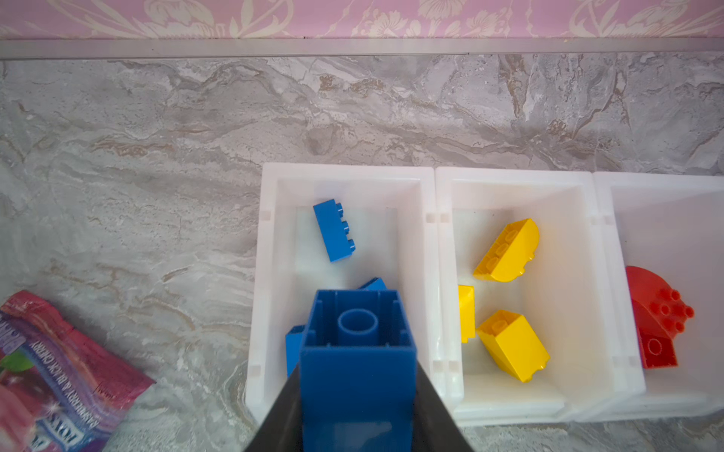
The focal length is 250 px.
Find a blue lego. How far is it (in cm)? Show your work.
Pixel: (328, 211)
Endpoints: (325, 201), (344, 257)
Span in the image = √((344 − 325)² + (257 − 201)²) = 59 px
Real span ≈ 4.8 cm
Depth = focal length × real span ÷ span in the image = 250 × 4.8 ÷ 59 = 20.3 cm
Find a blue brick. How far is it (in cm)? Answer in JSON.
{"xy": [292, 333], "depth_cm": 18.6}
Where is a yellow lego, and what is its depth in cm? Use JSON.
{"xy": [506, 333], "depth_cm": 20.9}
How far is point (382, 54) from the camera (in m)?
0.289
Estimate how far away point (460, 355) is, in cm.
15.9
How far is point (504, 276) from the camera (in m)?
0.217
